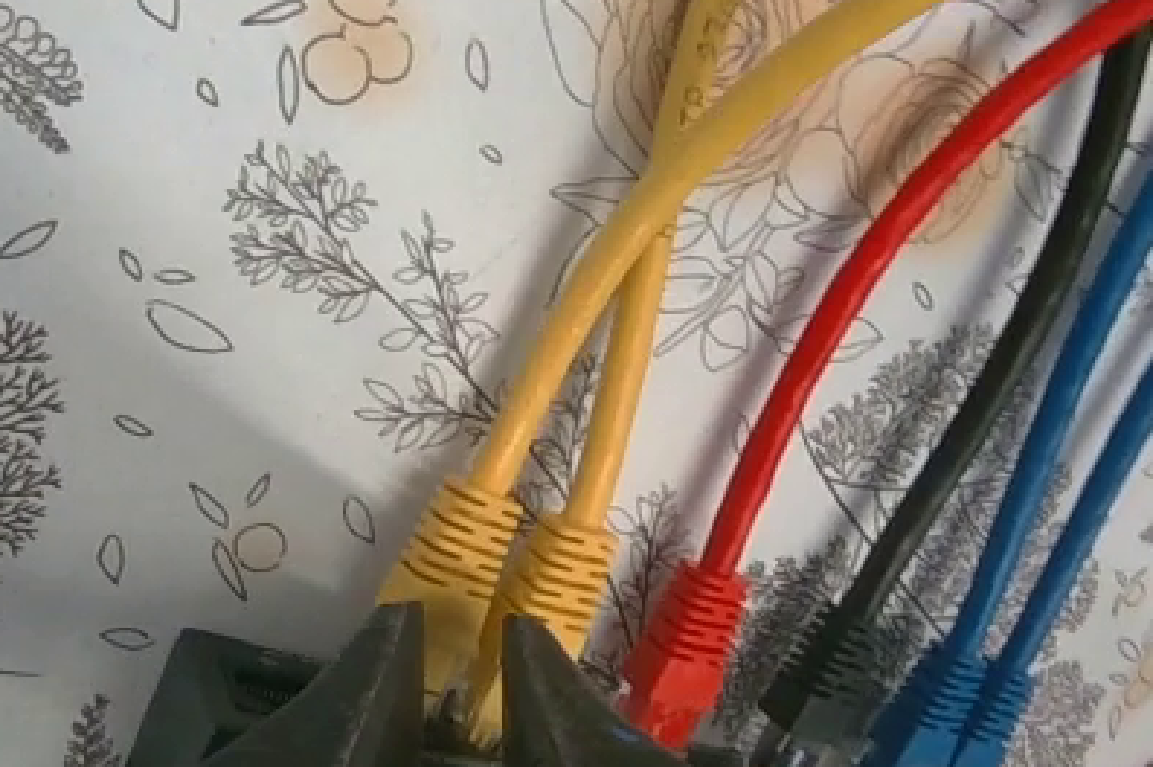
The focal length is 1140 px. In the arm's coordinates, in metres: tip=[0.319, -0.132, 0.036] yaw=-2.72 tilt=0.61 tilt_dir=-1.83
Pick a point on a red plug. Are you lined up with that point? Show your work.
Red plug: pixel (681, 658)
Where the gripper would land if it went straight down: (445, 624)
Offset right in the picture ≈ 0.038 m
Offset up in the picture ≈ -0.015 m
Picture right, in the arm's axes = (cos(yaw), sin(yaw)) = (cos(-2.72), sin(-2.72)) = (-0.912, -0.409)
Picture up, in the arm's axes = (-sin(yaw), cos(yaw)) = (0.409, -0.912)
Move = offset right · picture right + offset up · picture up = 0.038 · (-0.912, -0.409) + (-0.015) · (0.409, -0.912) = (-0.041, -0.002) m
Target = tip + move = (0.319, -0.132) + (-0.041, -0.002) = (0.278, -0.134) m
Length of the move = √((-0.041)² + (-0.002)²) = 0.041 m
Lined up (within 0.02 m)? 0.041 ≥ 0.02, so no
